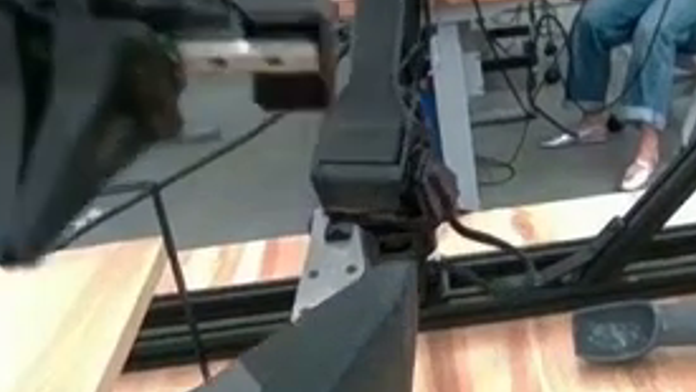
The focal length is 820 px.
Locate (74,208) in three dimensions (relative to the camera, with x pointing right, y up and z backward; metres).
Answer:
(-0.086, -0.004, -0.286)

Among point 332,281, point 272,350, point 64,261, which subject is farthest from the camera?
point 332,281

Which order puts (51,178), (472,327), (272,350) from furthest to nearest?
(472,327) > (51,178) > (272,350)

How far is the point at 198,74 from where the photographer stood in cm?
32.7

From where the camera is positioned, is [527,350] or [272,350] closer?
[272,350]

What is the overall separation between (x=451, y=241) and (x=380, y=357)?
65.4 cm

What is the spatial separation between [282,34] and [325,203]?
292 millimetres

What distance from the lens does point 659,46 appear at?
2.398 m

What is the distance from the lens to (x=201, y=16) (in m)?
0.303

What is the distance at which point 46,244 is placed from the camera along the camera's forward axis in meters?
0.277

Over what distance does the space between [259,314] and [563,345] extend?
23.9 cm

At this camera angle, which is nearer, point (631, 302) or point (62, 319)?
point (62, 319)

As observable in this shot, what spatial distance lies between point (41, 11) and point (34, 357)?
18.1cm

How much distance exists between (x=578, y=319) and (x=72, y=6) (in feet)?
1.300

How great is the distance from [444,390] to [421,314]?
0.077 metres

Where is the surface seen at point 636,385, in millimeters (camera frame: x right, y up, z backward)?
(189, -125, -519)

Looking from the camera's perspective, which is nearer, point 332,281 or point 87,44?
point 87,44

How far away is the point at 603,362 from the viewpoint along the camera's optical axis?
1.791ft

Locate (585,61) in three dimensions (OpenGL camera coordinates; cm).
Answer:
(86.8, 49.0, -288.5)

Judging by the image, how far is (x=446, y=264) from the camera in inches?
26.38

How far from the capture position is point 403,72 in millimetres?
567

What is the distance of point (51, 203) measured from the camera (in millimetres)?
276

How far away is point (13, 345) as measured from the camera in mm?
426
